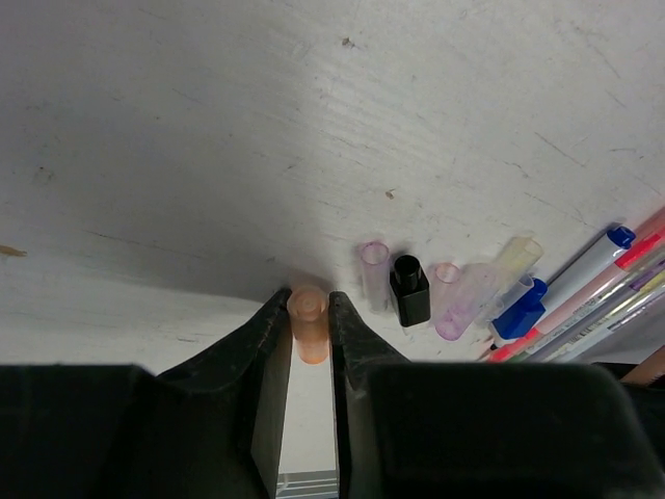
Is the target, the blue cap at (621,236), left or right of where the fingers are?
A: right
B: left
A: right
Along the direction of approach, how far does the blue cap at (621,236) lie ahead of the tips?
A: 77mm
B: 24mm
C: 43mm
B: 24mm
